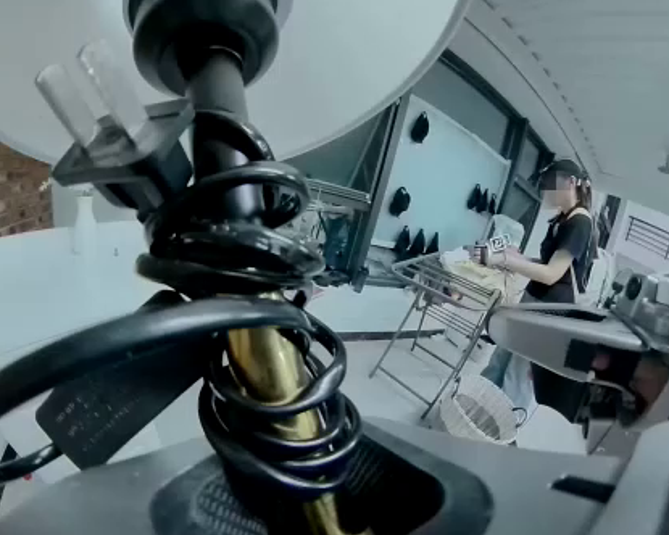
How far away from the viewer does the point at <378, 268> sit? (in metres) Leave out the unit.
2.183

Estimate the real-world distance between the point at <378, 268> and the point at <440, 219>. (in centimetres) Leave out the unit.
83.0

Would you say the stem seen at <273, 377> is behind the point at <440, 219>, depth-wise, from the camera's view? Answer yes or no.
No

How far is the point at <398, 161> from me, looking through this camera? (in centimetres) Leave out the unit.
192.7

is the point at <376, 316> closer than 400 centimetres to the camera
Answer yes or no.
Yes

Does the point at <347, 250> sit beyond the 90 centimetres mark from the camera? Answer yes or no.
Yes

